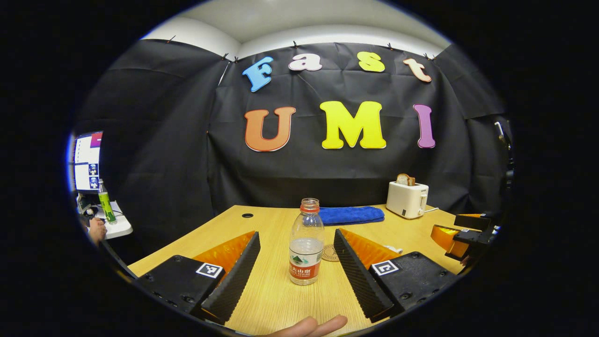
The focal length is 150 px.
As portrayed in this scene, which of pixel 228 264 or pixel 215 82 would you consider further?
pixel 215 82

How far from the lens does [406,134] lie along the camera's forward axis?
2.084 feet

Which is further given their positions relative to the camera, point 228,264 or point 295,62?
point 295,62

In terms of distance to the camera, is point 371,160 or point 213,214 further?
point 213,214

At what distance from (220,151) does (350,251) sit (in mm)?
834

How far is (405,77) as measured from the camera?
58.1 cm

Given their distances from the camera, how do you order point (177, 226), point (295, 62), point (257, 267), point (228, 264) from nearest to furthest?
point (228, 264), point (257, 267), point (177, 226), point (295, 62)

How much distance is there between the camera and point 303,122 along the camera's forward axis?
70.7cm

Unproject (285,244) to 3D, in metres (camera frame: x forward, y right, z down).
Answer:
(0.382, -0.041, 0.237)

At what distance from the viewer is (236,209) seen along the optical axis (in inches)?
25.93

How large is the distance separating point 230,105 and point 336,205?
0.88m

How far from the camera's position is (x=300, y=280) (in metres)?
0.21

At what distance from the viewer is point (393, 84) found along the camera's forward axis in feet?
2.07

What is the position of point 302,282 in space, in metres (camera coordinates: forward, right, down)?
(0.206, 0.006, 0.235)

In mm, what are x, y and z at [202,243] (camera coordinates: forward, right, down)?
(328, -287, 240)

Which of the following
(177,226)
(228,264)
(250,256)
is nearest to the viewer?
(228,264)

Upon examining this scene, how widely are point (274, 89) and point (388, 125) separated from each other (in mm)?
671

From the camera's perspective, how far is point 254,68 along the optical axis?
0.75m

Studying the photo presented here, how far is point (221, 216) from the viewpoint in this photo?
0.56 m

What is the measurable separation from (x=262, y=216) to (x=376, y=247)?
564 mm

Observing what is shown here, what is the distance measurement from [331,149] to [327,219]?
36.4 centimetres

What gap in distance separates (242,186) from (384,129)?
814mm

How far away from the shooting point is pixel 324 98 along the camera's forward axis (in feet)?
2.24
